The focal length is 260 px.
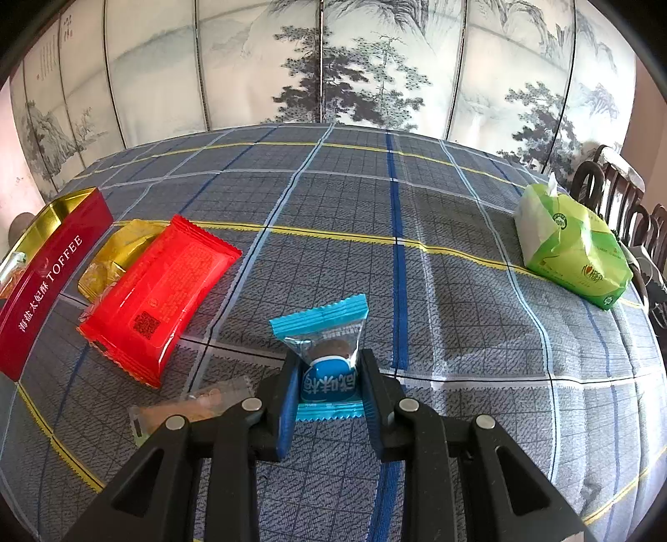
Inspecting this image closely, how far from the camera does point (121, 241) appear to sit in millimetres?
164

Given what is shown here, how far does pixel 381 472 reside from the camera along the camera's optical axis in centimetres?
9.1

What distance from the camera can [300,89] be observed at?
69.7cm

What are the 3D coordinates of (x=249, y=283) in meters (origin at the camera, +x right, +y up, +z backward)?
(-0.051, 0.003, -0.162)

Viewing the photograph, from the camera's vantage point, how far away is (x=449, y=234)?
7.92 inches

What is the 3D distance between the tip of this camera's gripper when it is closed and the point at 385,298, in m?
0.05

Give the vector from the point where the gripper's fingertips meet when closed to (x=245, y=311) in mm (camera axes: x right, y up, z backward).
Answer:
(-51, 23, -18)

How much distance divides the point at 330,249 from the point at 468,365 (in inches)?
4.76

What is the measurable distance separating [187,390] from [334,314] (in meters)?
0.09

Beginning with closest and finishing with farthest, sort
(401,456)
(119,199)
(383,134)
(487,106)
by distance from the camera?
(401,456), (119,199), (383,134), (487,106)

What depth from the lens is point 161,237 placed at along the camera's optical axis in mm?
150

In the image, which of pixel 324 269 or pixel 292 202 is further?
pixel 292 202

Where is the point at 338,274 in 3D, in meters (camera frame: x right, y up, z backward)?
(0.006, 0.009, -0.167)

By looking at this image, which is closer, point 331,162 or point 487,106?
point 331,162

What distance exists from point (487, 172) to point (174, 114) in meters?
1.17

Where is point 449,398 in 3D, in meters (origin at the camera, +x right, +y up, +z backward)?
(0.062, -0.056, -0.112)

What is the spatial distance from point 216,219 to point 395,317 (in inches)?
6.83

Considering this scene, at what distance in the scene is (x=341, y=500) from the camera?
83mm

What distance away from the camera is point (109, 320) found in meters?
0.10

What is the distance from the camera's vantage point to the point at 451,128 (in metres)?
0.77

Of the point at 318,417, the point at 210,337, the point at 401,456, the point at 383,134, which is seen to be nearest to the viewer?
the point at 401,456

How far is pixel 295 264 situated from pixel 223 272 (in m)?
0.05

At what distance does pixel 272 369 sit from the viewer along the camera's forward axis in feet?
0.41

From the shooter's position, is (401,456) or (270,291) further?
(270,291)

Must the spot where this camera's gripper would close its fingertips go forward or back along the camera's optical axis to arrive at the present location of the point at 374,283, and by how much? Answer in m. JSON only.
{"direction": "forward", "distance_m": 0.033}

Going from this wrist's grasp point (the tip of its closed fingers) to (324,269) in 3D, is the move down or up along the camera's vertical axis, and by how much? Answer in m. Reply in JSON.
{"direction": "up", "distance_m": 0.049}

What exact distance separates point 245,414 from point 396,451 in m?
0.05
